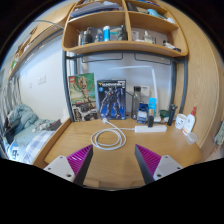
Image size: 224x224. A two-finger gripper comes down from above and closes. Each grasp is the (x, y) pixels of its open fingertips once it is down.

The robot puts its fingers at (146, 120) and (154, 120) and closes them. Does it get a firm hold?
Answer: Yes

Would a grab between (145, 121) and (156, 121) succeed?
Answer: Yes

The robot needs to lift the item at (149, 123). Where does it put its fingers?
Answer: [[147, 119], [154, 122]]

